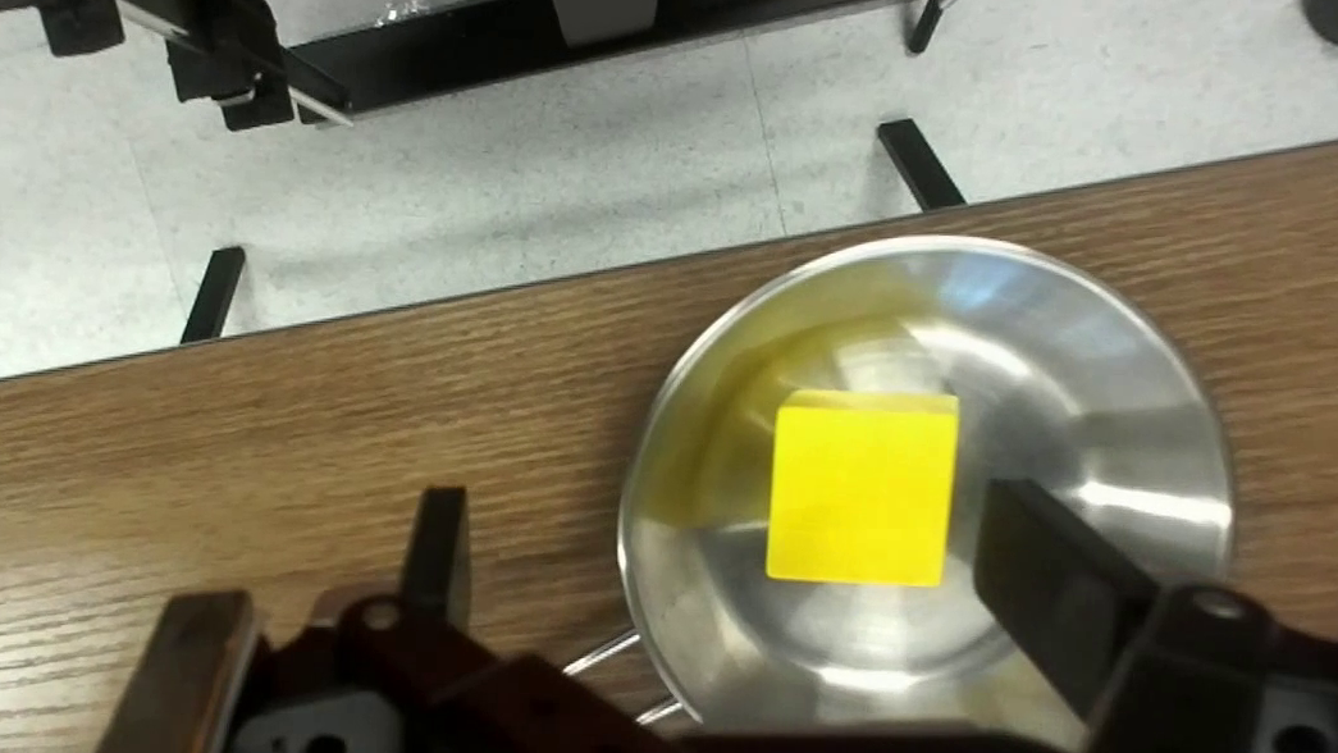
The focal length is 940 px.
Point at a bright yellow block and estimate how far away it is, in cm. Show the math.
Position in the image: (863, 443)
Edge pixels: (772, 482), (950, 493)
Size in pixels = √((950 − 772)² + (493 − 482)²) = 178 px
True size ≈ 3.9 cm
Distance = focal length × true size / size in pixels = 940 × 3.9 / 178 = 20.6 cm
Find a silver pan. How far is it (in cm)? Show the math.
Position in the image: (914, 315)
Edge pixels: (630, 472), (1232, 501)
Size in pixels = √((1232 − 630)² + (501 − 472)²) = 603 px
True size ≈ 13.5 cm
Distance = focal length × true size / size in pixels = 940 × 13.5 / 603 = 21.0 cm
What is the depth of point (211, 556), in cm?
25.6
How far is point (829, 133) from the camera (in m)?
0.902
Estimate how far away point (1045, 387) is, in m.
0.230
